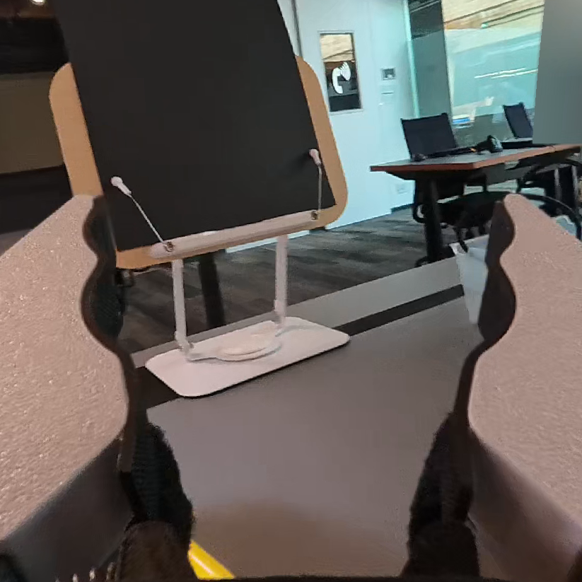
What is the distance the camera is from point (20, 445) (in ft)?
0.237

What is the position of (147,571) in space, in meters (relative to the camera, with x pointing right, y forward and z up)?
(-0.014, 0.060, -0.027)

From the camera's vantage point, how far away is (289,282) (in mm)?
4039

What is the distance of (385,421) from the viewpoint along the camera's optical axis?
1.697 feet

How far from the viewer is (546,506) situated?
65mm

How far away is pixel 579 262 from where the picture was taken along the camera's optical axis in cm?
9.9

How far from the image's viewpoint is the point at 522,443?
0.071 m

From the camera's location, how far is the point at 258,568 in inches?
14.49

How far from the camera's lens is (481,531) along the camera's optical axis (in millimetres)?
75

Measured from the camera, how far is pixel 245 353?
2.311 feet
